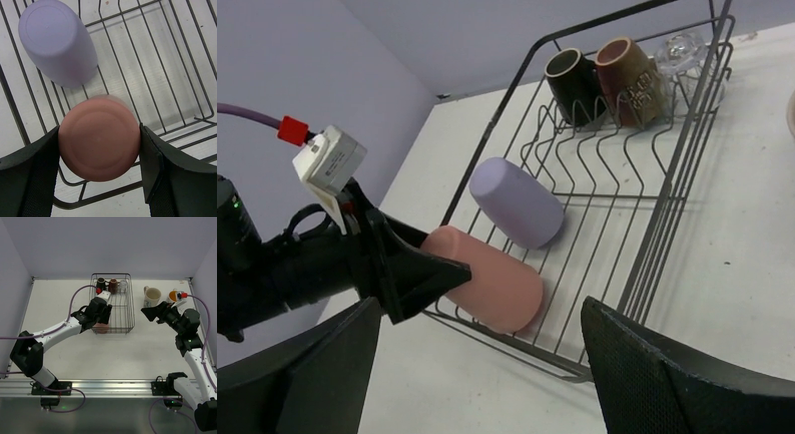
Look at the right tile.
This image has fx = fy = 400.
Operator: how much left or right till im lined up with the brown mug seen at (630, 78)
Use inches.
Robot: Estimate: 6.4 inches right.
Operator: Is the lavender tumbler seen at (516, 203) beyond where the jaws end up after a 7.2 inches advance along their pointing direction?
Robot: Yes.
Operator: Does the end effector need a leftward or rightward shift to align with the black mug seen at (574, 85)?
Robot: My answer: right.
Operator: Determine if the end effector, advanced 10 inches along its pointing direction, would still be short of the pink tumbler seen at (490, 285).
Robot: No.
